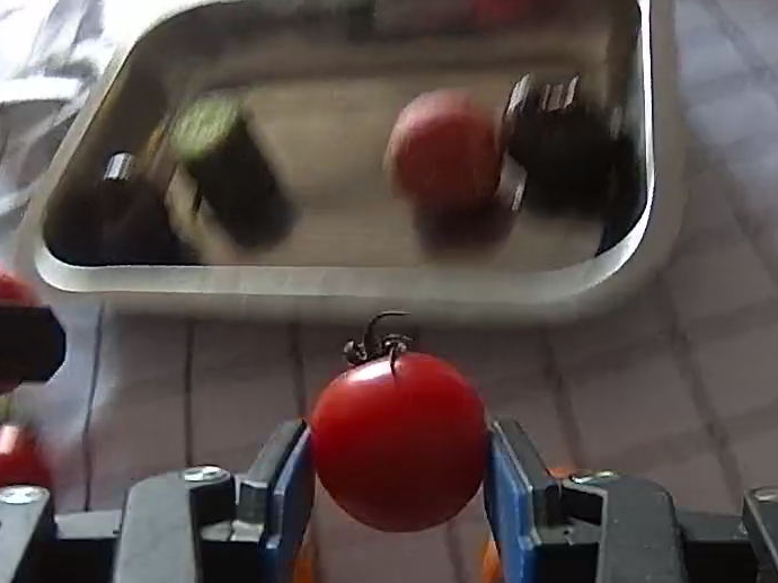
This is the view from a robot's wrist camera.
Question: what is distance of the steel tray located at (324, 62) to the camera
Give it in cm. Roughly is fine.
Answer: Roughly 37 cm.

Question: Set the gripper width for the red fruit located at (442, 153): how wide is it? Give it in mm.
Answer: Roughly 40 mm.

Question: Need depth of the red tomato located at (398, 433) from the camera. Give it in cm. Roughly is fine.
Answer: Roughly 13 cm.

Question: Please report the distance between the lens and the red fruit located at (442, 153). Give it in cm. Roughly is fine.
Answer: Roughly 29 cm.

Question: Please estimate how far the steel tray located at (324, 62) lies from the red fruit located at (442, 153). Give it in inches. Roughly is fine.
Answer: Roughly 4 in.

